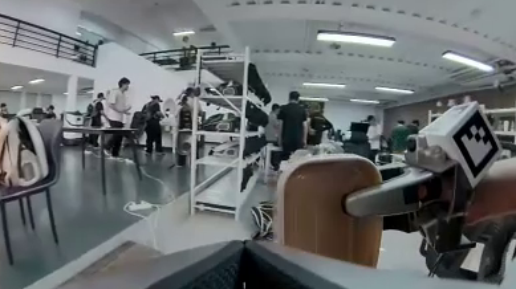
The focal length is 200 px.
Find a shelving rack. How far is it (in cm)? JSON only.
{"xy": [218, 192], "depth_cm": 269.3}
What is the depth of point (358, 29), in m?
2.592
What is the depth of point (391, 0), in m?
1.842
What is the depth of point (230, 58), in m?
2.163
